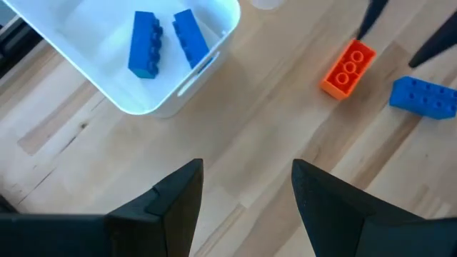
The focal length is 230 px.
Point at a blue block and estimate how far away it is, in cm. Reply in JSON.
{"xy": [425, 98], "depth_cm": 25.6}
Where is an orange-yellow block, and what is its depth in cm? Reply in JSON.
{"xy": [338, 84], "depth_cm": 25.9}
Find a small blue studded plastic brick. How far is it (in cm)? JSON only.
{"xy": [194, 46], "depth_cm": 24.5}
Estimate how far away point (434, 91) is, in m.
0.258
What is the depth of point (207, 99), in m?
0.274
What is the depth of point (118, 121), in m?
0.269
